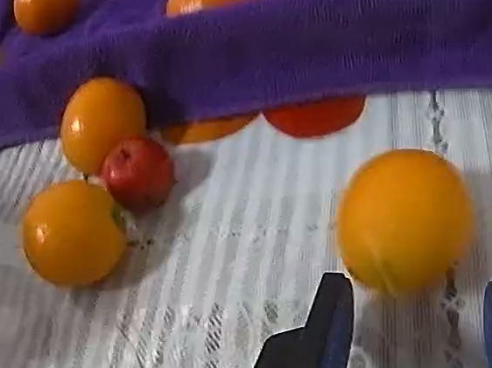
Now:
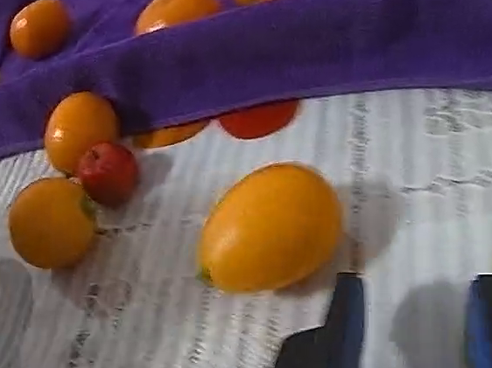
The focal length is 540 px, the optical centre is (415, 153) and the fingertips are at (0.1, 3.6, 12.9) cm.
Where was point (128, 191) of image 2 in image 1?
[163, 195]
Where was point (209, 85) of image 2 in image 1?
[253, 74]
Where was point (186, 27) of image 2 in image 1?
[229, 9]
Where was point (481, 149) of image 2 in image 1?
out of view
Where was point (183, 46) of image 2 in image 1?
[225, 30]
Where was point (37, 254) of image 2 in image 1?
[55, 268]
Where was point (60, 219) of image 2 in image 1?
[84, 229]
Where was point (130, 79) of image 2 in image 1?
[160, 64]
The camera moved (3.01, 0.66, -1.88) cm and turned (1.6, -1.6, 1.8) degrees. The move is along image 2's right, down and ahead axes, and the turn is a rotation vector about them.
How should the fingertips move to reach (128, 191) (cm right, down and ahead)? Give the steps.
Match in image 1: (163, 195)
Lens distortion: too large to triangulate
Depth by eye ≈ 18.2 cm
Right of the camera ≈ -10.8 cm
Down from the camera ≈ 1.4 cm
Offset = (right, down, depth) - fingertips = (-10.8, 1.4, 18.2) - (0.1, 3.6, 12.9) = (-10.9, -2.2, 5.3) cm
Between the fingers? no
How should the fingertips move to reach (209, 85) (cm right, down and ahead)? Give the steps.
Match in image 1: (253, 74)
Lens distortion: too large to triangulate
Depth by eye ≈ 19.8 cm
Right of the camera ≈ -8.0 cm
Down from the camera ≈ -2.7 cm
Offset = (right, down, depth) - fingertips = (-8.0, -2.7, 19.8) - (0.1, 3.6, 12.9) = (-8.1, -6.3, 6.9) cm
Between the fingers? no
